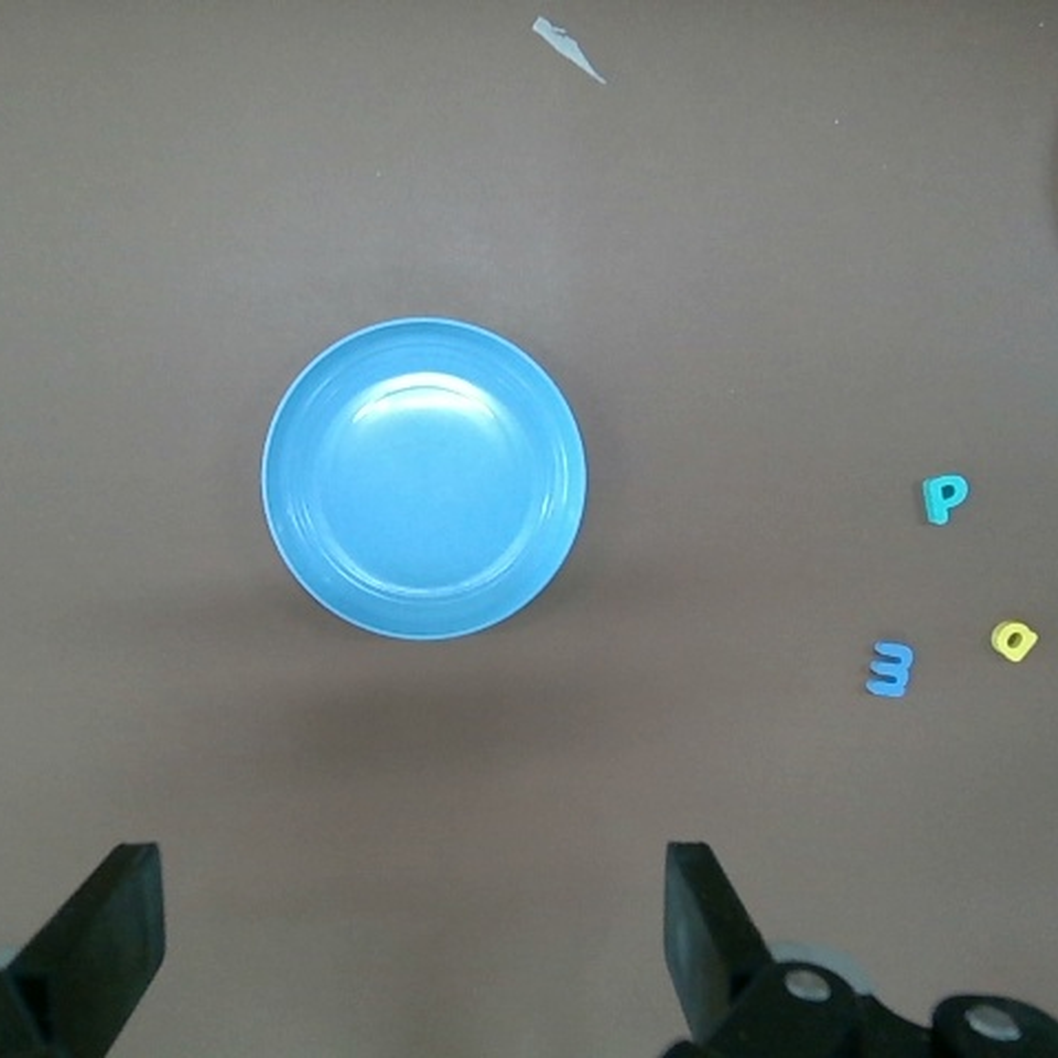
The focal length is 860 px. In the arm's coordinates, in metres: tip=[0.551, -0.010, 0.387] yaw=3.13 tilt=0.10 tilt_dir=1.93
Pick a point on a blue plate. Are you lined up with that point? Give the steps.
Blue plate: pixel (426, 457)
Going straight down, the gripper lands at: (431, 528)
Gap right in the image ≈ -0.003 m
Gap up in the image ≈ 0.046 m
Image right, in the arm's axes = (cos(yaw), sin(yaw)) = (cos(3.13), sin(3.13)) = (-1.000, 0.012)
Image up, in the arm's axes = (-sin(yaw), cos(yaw)) = (-0.012, -1.000)
Move = gap right × image right + gap up × image up = -0.003 × (-1.000, 0.012) + 0.046 × (-0.012, -1.000) = (0.002, -0.046) m
Goal = tip + move = (0.551, -0.010) + (0.002, -0.046) = (0.553, -0.056) m
Distance to move = √(0.002² + (-0.046)²) = 0.046 m
Lined up (within 0.02 m)? 0.046 ≥ 0.02, so no
